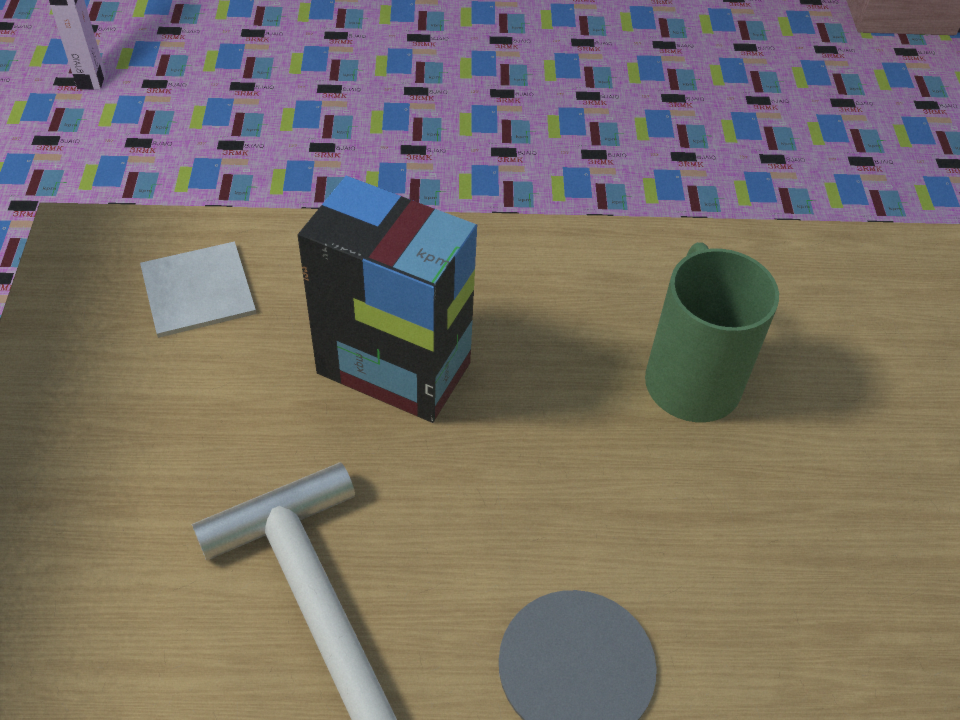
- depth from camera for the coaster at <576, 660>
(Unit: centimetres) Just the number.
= 70.8
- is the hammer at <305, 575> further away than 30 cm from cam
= yes
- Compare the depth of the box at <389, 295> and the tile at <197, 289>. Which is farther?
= tile
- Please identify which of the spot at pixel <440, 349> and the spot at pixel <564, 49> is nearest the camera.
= spot at pixel <440, 349>
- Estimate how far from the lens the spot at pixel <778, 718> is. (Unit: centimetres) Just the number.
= 69.3
